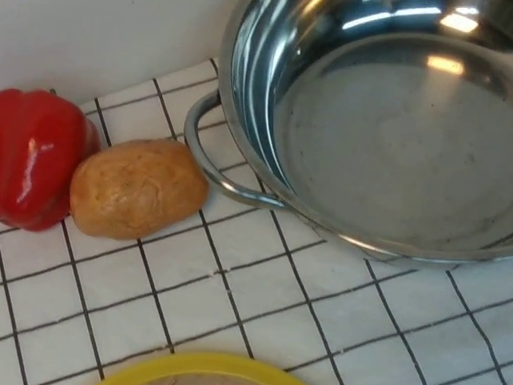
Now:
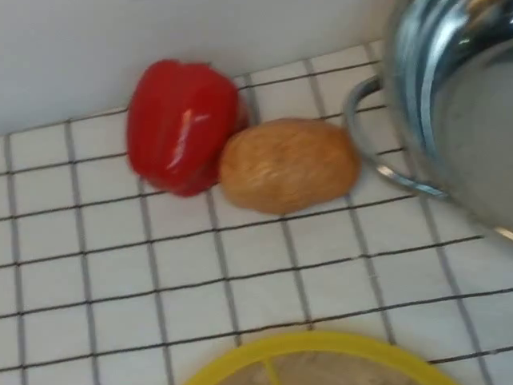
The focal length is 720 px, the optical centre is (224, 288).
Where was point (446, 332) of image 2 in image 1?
[299, 338]
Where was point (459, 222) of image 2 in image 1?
[304, 229]
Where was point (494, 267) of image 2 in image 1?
[339, 269]
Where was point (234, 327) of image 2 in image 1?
[96, 361]
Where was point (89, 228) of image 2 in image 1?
out of view
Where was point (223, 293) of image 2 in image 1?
[84, 327]
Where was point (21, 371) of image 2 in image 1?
out of view
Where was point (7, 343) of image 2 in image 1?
out of view
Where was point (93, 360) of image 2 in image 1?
out of view
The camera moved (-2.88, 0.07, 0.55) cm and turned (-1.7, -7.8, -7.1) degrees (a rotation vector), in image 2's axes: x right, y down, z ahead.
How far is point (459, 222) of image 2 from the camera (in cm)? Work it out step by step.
In image 1: (304, 229)
Lens distortion: small
Corrected for the turn = (304, 229) rotated by (1.7, 7.8, 7.1) degrees = (414, 223)
Disparity in x = 414 - 459 = -45 px
Pixels from centre = 414 - 224 = 190 px
Depth = (focal length × move right - pixels from centre × move ahead) / disparity = (720 × (-2.88) - 190 × 0.55) / (-45) = (-2073.6 - 104.5) / (-45) = -2178.1 / (-45) = 48.4 cm
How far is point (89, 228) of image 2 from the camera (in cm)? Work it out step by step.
In image 1: out of view, so can't triangulate
Depth ≈ 51.4 cm
